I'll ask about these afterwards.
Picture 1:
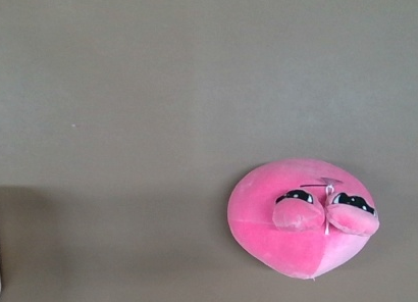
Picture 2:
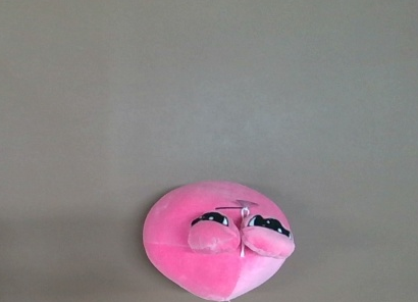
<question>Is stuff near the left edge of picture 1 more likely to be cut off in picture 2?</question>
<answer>yes</answer>
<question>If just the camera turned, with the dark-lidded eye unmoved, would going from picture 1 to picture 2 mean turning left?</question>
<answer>no</answer>
